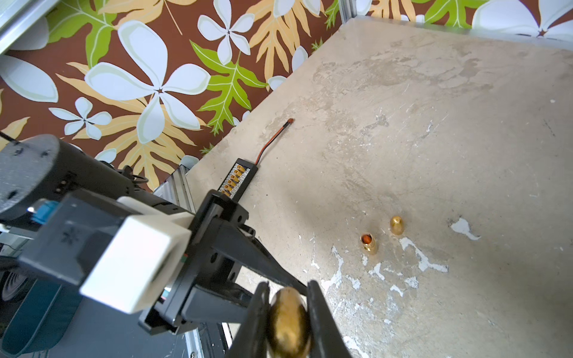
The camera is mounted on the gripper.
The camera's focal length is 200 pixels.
Query: For this image, determine the depth of the spot at pixel x=407, y=146. Roughly is fine. Reply in plain English.
Result: The depth is 14 inches.
Query: Is the spot at pixel x=327, y=129 nearer the camera than the spot at pixel x=96, y=224 is? Write 1 for yes and 0 for no.
Result: 0
Query: What's the camera depth reading for the spot at pixel x=223, y=293? Roughly is fine. Reply in plain English.
Result: Roughly 6 inches.
